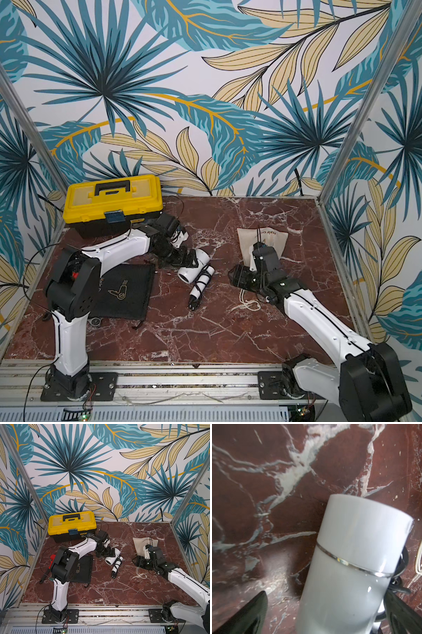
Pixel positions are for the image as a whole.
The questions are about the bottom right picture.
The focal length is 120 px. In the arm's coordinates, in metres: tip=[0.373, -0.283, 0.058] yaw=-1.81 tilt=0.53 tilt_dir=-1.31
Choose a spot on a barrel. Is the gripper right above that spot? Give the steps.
Barrel: pixel (357, 542)
Spot straight below the gripper: (325, 595)
Gap right in the image ≈ 0.013 m
Gap up in the image ≈ 0.046 m
Image right, in the arm's axes = (cos(yaw), sin(yaw)) = (cos(-1.81), sin(-1.81)) = (-0.237, -0.972)
Image up, in the arm's axes = (-sin(yaw), cos(yaw)) = (0.972, -0.237)
Move = gap right × image right + gap up × image up = 0.013 × (-0.237, -0.972) + 0.046 × (0.972, -0.237) = (0.042, -0.024) m
Goal = tip + move = (0.373, -0.283) + (0.042, -0.024) = (0.415, -0.307) m
Distance to move = √(0.042² + (-0.024)²) = 0.048 m
Lined up (within 0.02 m)? 0.048 ≥ 0.02, so no
